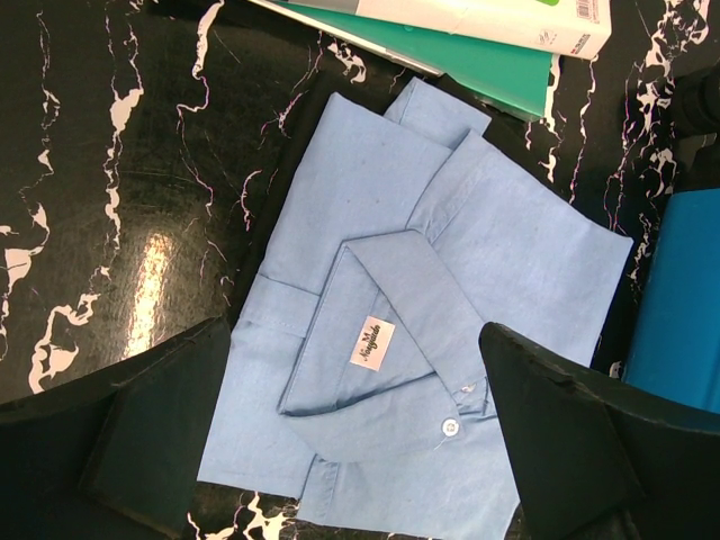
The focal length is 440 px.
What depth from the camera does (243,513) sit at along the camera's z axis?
0.307 metres

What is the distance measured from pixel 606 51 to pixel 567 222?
0.508ft

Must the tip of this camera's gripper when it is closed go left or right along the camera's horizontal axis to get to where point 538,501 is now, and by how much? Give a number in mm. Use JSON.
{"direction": "right", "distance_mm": 44}

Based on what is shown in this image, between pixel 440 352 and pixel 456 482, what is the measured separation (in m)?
0.103

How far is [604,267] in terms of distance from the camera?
1.073 feet

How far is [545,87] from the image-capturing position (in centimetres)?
31.9

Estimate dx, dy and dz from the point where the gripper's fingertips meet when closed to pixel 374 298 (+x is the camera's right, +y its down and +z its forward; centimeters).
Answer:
(1.0, -0.4, 13.1)

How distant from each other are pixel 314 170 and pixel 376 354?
0.405 feet

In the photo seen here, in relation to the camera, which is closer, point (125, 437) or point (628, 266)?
point (125, 437)

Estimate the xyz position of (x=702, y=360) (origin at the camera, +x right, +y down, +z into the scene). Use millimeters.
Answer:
(243, 62, 309)

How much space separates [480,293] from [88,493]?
10.34 inches

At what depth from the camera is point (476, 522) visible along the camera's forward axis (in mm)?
329

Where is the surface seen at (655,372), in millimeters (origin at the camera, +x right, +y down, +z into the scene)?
(233, 78, 344)

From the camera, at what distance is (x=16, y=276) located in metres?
0.254

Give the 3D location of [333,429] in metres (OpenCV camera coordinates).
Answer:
(-0.018, 0.101, 0.286)

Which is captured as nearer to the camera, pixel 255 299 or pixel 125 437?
pixel 125 437

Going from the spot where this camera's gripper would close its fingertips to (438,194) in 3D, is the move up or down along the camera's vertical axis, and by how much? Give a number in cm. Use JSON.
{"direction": "up", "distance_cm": 7.2}

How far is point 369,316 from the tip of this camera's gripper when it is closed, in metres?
0.133

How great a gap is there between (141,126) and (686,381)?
1.349ft

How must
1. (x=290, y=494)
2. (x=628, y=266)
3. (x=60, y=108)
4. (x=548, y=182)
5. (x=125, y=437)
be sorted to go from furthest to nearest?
(x=628, y=266) > (x=548, y=182) > (x=290, y=494) > (x=60, y=108) > (x=125, y=437)

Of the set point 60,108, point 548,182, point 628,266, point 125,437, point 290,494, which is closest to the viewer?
point 125,437

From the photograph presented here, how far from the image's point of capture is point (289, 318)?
0.275 meters

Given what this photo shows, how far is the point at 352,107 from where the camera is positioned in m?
0.271

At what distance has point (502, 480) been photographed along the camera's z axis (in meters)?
0.323

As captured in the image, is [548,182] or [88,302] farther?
[548,182]

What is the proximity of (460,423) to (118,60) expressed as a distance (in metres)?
0.319

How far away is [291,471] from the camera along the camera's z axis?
0.297 m
